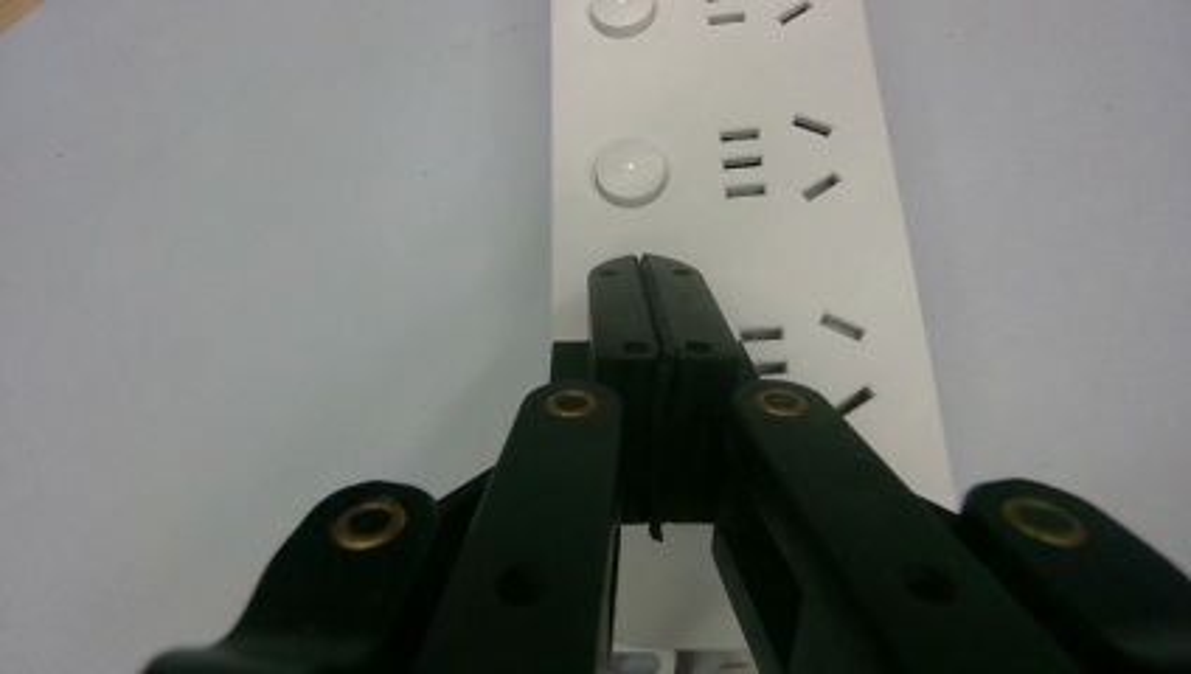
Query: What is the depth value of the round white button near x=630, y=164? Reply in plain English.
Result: From the lens, the round white button near x=630, y=164 is about 13.0 cm away.
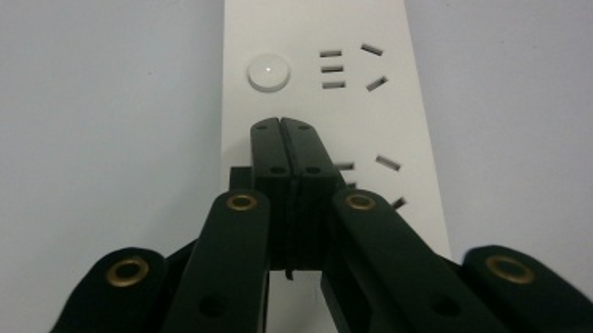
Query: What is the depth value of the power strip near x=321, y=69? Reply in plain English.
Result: From the lens, the power strip near x=321, y=69 is about 12.7 cm away.
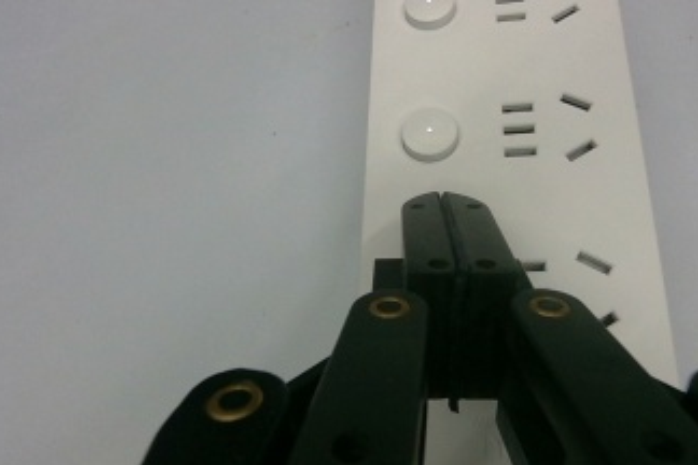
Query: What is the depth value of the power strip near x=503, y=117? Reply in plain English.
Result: From the lens, the power strip near x=503, y=117 is about 12.4 cm away.
